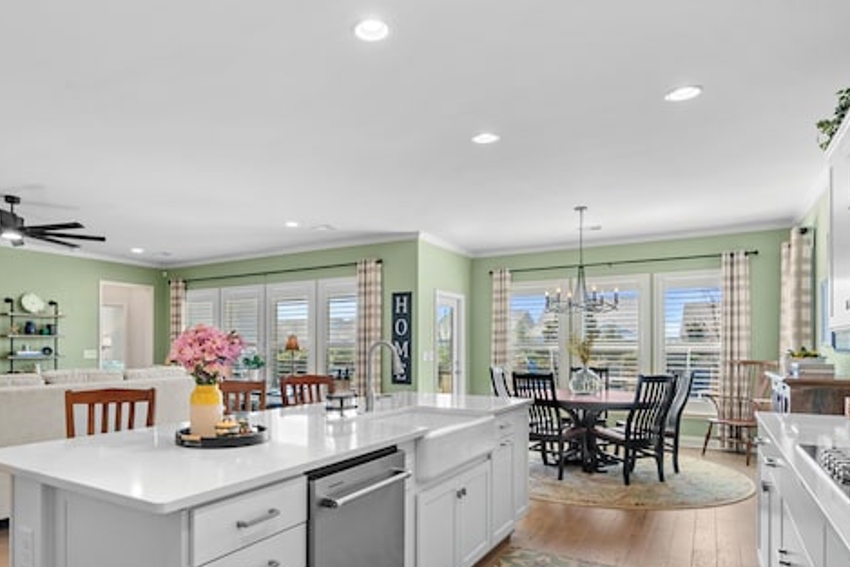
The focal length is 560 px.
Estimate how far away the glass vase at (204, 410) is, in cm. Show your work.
Opposite edges: (206, 383), (206, 437)
Actual size ~ 20.2 cm
Apparent size = 437 - 383 = 54 px
Depth = focal length * actual size / apparent size = 560 * 20.2 / 54 = 209.5 cm
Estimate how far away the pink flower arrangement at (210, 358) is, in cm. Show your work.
Opposite edges: (236, 332), (196, 383)
Actual size ~ 24.6 cm
Apparent size = sqrt((236 - 196)**2 + (383 - 332)**2) = 65 px
Depth = focal length * actual size / apparent size = 560 * 24.6 / 65 = 211.9 cm
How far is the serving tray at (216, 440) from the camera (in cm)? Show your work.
Opposite edges: (175, 439), (266, 436)
Actual size ~ 33.4 cm
Apparent size = sqrt((266 - 175)**2 + (439 - 436)**2) = 91 px
Depth = focal length * actual size / apparent size = 560 * 33.4 / 91 = 205.5 cm
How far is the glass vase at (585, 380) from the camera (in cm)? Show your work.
Opposite edges: (569, 381), (604, 381)
Actual size ~ 36.4 cm
Apparent size = 604 - 569 = 35 px
Depth = focal length * actual size / apparent size = 560 * 36.4 / 35 = 582.4 cm
